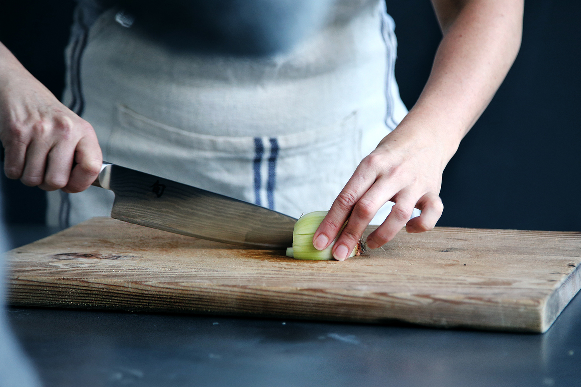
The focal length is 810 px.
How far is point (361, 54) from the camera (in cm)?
102.0
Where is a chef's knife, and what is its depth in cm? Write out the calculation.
Pixel: (192, 210)
Edge pixels: (93, 184), (291, 238)
Size in the image = sqrt((291 - 93)^2 + (238 - 184)^2) = 205 px
Real size: about 21.8 cm
Distance = focal length * real size / size in the image = 810 * 21.8 / 205 = 86.1 cm
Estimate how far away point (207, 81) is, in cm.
97.6
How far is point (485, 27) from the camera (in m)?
0.919
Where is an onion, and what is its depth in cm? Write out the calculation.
Pixel: (306, 239)
Edge pixels: (293, 230), (354, 256)
Size in the image = sqrt((354 - 293)^2 + (256 - 230)^2) = 66 px
Real size: about 6.6 cm
Distance = focal length * real size / size in the image = 810 * 6.6 / 66 = 81.0 cm
